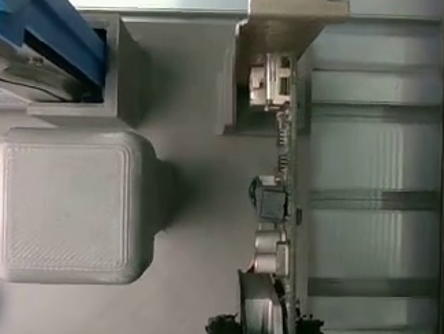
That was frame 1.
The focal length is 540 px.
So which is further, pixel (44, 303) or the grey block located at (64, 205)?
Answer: pixel (44, 303)
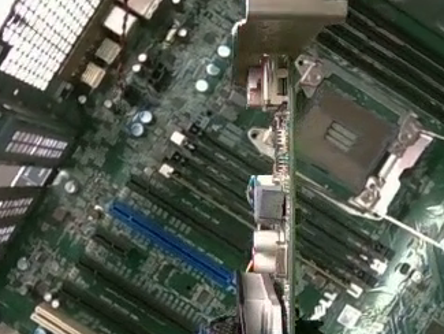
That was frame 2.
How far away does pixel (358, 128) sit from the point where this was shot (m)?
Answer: 0.342m
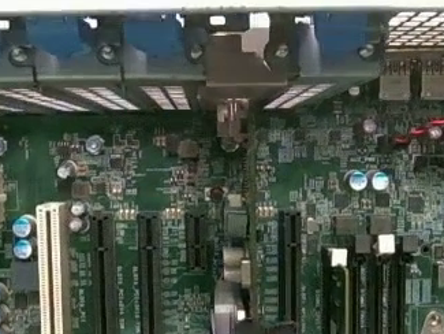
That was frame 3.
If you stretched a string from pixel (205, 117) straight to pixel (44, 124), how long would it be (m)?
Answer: 0.069m
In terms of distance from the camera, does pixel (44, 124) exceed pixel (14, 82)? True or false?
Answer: true
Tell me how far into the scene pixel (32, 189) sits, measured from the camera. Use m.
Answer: 0.232m
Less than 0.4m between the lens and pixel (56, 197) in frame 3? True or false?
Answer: true
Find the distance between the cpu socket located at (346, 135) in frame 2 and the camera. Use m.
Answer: 0.344m
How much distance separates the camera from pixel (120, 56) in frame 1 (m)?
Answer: 0.201m
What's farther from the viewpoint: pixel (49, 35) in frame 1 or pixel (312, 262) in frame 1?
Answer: pixel (312, 262) in frame 1
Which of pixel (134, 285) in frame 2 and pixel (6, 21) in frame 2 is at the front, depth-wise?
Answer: pixel (6, 21) in frame 2
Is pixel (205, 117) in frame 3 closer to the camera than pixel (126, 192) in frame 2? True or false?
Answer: true
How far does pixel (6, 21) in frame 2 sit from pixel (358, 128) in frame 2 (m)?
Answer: 0.220m
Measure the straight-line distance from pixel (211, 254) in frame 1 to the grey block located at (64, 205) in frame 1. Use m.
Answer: 0.143m
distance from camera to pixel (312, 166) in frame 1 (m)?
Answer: 0.241m
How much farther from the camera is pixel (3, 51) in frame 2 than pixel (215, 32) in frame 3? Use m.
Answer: 0.093m
